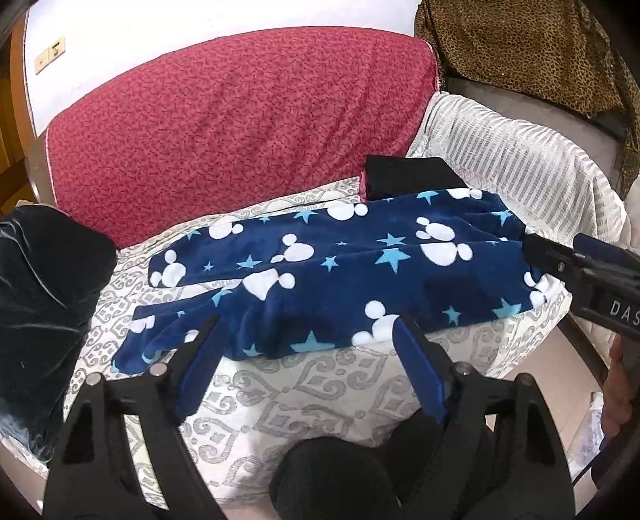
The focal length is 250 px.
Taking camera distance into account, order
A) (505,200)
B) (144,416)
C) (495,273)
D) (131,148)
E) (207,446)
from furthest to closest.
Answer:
(505,200) → (131,148) → (495,273) → (207,446) → (144,416)

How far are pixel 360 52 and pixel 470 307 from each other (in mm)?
668

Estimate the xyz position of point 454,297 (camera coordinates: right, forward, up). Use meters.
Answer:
(0.183, 0.300, -0.051)

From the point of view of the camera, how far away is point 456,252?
1.107 feet

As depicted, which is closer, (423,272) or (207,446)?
(207,446)

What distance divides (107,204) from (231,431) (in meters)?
0.60

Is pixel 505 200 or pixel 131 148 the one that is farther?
pixel 505 200

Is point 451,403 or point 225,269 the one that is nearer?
point 451,403

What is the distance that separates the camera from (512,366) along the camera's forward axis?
228 millimetres

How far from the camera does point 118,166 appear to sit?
42.0 centimetres

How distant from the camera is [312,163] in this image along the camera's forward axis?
0.61 meters

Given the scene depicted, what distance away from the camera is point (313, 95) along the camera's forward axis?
0.52 m

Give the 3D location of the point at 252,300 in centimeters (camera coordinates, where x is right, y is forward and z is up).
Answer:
(-9.2, 33.1, -5.7)

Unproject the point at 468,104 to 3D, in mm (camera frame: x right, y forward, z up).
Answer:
(477, 570, 488)

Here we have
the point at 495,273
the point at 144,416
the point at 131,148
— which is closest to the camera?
the point at 144,416

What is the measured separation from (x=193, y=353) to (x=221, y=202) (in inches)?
22.46

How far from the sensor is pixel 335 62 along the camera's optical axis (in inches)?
19.38

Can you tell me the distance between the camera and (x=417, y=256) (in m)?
0.34

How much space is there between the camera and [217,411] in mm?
232

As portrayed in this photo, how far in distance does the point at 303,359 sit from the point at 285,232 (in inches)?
11.42

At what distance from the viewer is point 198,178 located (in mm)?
526

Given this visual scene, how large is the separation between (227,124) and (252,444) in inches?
23.66

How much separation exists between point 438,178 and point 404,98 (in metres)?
0.28
